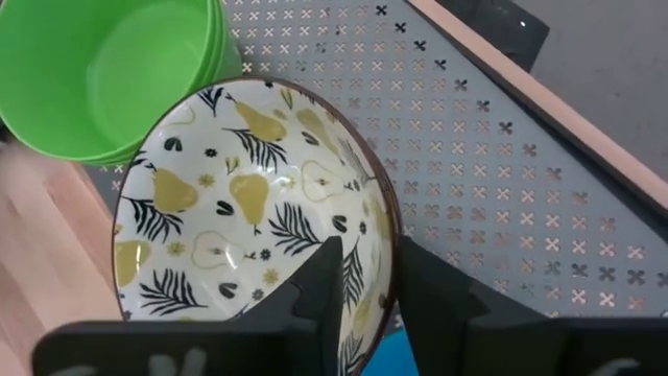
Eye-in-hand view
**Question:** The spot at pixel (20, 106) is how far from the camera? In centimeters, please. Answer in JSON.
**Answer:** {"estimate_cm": 16.5}

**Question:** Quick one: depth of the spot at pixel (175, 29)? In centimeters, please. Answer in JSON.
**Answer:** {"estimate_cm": 19.9}

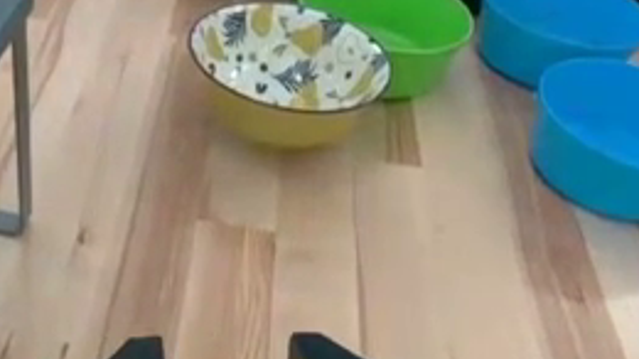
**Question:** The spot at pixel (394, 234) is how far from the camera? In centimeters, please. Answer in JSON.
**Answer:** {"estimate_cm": 46.6}

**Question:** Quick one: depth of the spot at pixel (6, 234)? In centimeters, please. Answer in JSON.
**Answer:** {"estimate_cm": 39.9}

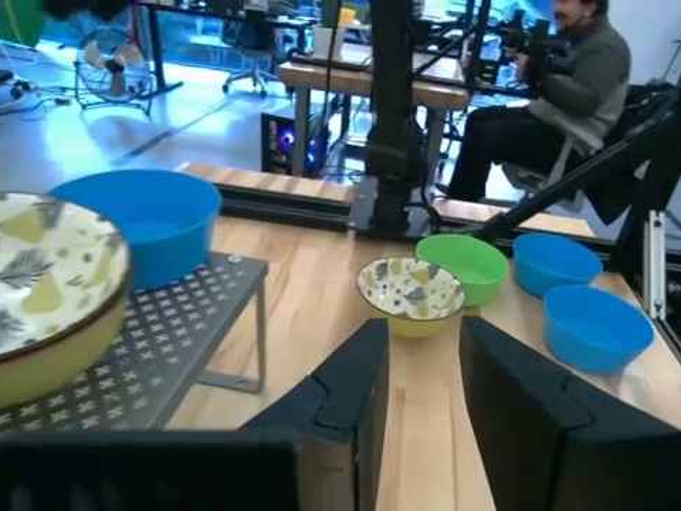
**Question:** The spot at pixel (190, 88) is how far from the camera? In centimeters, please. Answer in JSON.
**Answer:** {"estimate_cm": 456.2}

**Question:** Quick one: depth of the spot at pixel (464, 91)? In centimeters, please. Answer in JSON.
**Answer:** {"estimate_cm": 180.3}

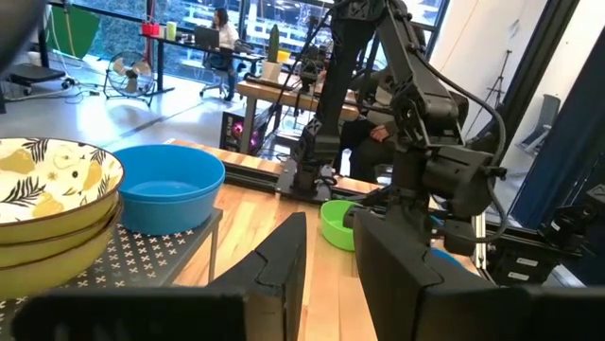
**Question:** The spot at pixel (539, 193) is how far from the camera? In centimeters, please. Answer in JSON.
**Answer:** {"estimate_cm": 227.9}

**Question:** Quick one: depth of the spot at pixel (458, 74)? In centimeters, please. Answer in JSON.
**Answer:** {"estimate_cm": 335.1}

